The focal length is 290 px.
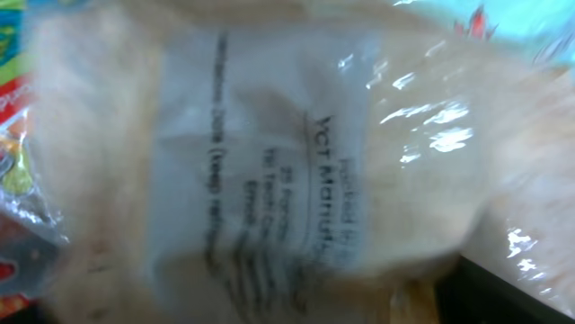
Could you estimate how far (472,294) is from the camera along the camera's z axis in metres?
0.073

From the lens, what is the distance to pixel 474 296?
0.236 ft

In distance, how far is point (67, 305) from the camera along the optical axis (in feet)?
0.212

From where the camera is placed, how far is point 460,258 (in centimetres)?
8.1

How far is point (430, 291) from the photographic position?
0.088m

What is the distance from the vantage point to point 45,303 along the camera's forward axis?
63mm
